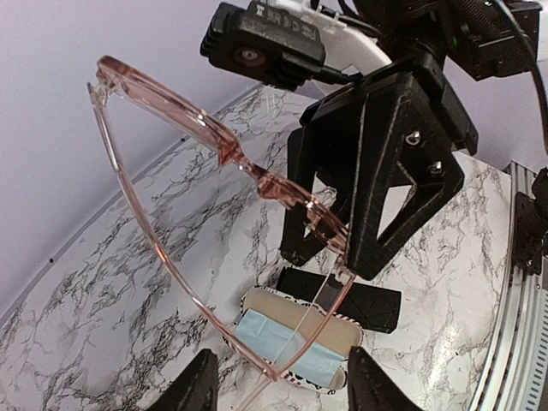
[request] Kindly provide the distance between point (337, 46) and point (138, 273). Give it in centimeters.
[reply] About 43.5 cm.
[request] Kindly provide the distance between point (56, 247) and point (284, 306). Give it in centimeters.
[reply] About 47.7 cm.
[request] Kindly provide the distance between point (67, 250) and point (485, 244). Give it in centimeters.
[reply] About 77.6 cm.
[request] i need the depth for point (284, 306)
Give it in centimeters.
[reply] About 34.9 cm.
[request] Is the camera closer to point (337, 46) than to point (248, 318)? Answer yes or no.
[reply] Yes.
